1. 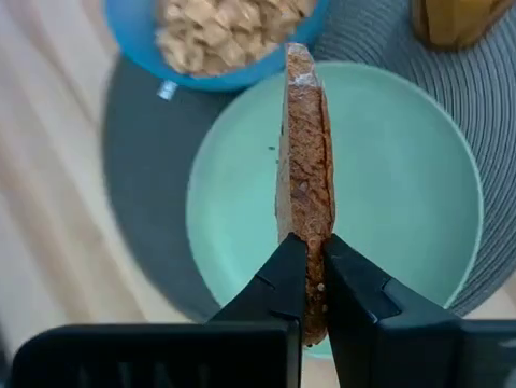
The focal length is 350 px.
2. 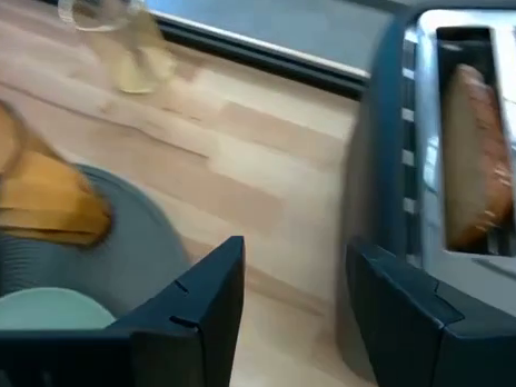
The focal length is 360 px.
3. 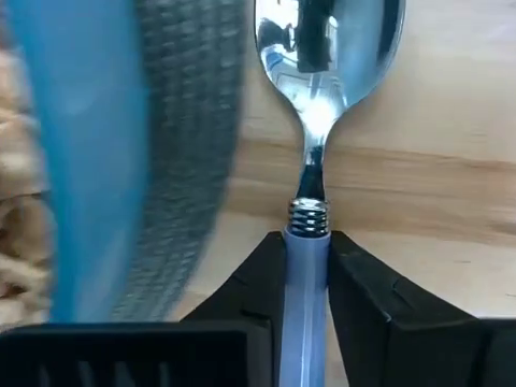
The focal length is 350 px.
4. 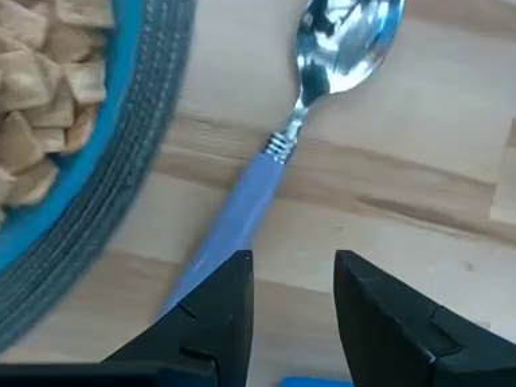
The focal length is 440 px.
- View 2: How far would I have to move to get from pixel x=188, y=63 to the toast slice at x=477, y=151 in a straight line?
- 37cm
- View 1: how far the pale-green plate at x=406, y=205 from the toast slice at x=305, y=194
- ~17cm
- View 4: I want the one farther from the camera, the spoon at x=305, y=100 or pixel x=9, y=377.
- The spoon at x=305, y=100 is deeper.
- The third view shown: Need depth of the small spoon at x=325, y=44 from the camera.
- Roughly 9cm.
